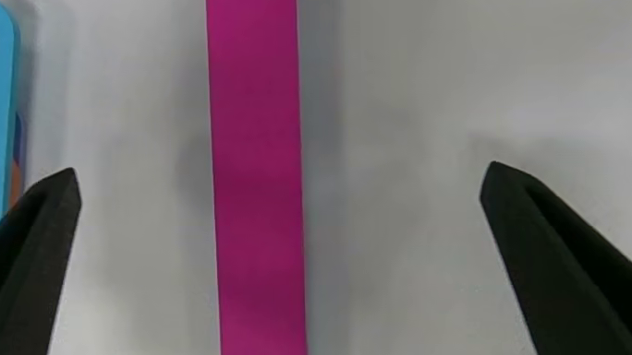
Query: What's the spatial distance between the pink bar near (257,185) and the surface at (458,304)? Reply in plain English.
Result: It's about 5.6cm.
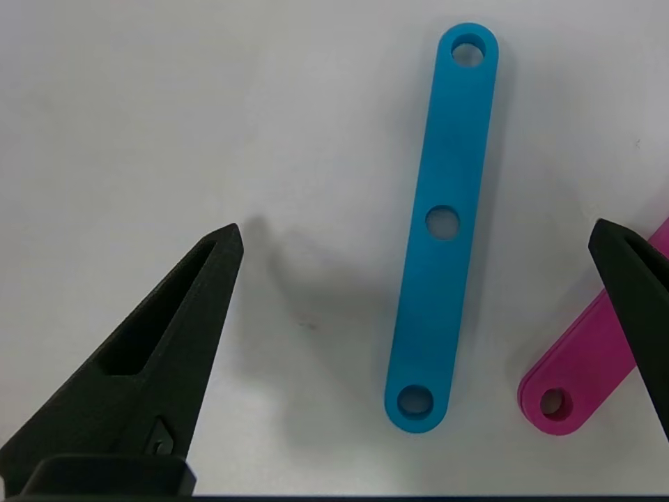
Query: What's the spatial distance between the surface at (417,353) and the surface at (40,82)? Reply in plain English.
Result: It's about 14.7cm.
